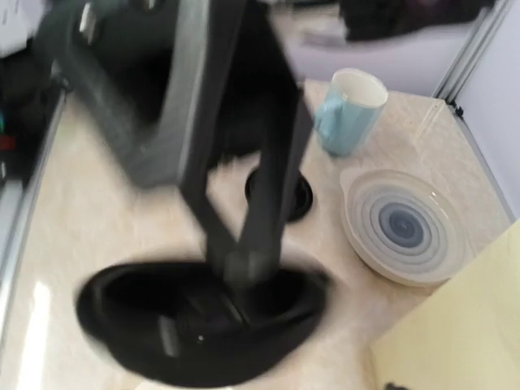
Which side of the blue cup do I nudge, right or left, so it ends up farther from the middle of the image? left
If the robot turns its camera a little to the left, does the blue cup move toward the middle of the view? no
